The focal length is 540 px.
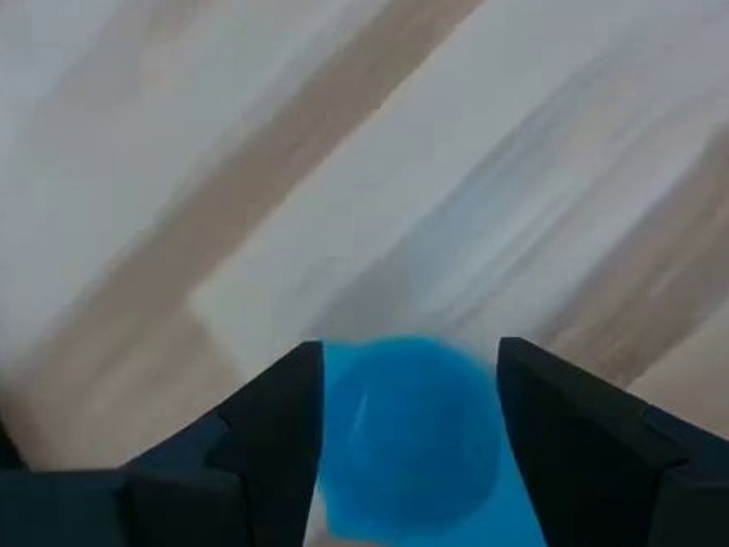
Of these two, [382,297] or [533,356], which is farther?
[382,297]

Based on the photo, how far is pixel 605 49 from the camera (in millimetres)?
244

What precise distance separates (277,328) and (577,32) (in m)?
0.20

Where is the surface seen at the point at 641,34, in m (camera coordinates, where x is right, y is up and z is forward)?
(0.124, 0.107, 0.241)

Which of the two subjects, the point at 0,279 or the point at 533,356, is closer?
the point at 533,356

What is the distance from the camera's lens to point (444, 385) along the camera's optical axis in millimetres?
231

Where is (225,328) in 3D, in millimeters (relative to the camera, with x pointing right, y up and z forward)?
(-69, -27, 270)

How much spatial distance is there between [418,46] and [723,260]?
0.546 ft

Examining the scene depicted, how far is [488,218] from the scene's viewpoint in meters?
0.25

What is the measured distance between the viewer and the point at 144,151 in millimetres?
291

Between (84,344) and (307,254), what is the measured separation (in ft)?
0.43

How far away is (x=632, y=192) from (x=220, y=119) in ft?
0.67

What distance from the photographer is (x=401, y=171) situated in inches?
10.19

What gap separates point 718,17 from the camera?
0.769 ft

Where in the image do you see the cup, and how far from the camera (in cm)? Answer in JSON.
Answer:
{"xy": [403, 423], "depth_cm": 22.7}

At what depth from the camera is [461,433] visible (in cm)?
22.2

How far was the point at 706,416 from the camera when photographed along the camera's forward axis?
0.22 m

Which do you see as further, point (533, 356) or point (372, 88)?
point (372, 88)
